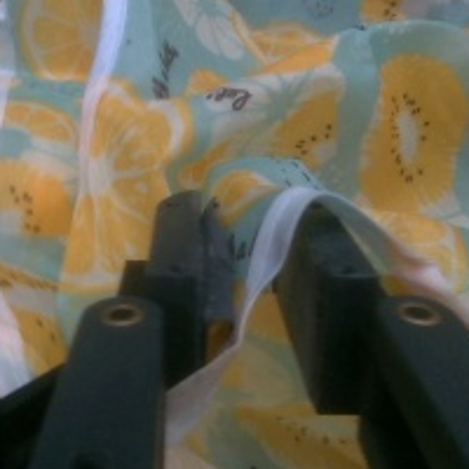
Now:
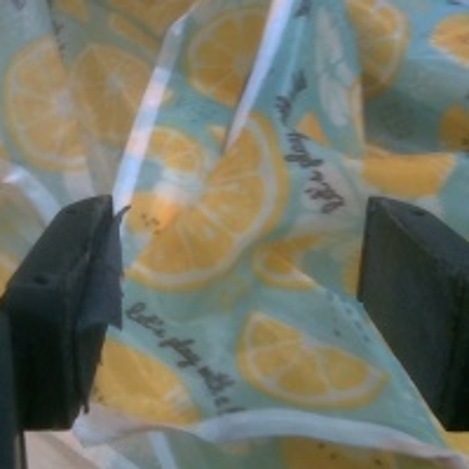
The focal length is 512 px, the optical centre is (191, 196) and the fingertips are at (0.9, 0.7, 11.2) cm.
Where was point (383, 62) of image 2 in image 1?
out of view
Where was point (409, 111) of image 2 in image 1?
out of view
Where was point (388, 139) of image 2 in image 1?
[308, 20]
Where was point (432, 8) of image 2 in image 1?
out of view
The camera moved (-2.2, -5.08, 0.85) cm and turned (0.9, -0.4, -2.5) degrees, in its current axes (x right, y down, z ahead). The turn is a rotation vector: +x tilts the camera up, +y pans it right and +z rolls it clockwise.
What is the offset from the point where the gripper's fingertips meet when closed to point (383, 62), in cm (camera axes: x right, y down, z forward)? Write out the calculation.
Match in image 1: out of view, so can't triangulate
Depth by eye ≈ 21.5 cm
Right of the camera = (x - centre x) · depth / focal length = (383 - 191) · 21.5 / 512 = 8.1 cm
Down from the camera = (y - centre y) · depth / focal length = (62 - 196) · 21.5 / 512 = -5.6 cm
Offset = (right, down, depth) - fingertips = (8.1, -5.6, 21.5) - (0.9, 0.7, 11.2) = (7.2, -6.3, 10.3) cm
Between the fingers? no
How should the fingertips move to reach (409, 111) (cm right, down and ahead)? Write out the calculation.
Match in image 1: out of view, so can't triangulate
Depth by eye ≈ 21.2 cm
Right of the camera = (x - centre x) · depth / focal length = (409 - 191) · 21.2 / 512 = 9.0 cm
Down from the camera = (y - centre y) · depth / focal length = (111 - 196) · 21.2 / 512 = -3.5 cm
Offset = (right, down, depth) - fingertips = (9.0, -3.5, 21.2) - (0.9, 0.7, 11.2) = (8.1, -4.2, 10.0) cm
Between the fingers? no
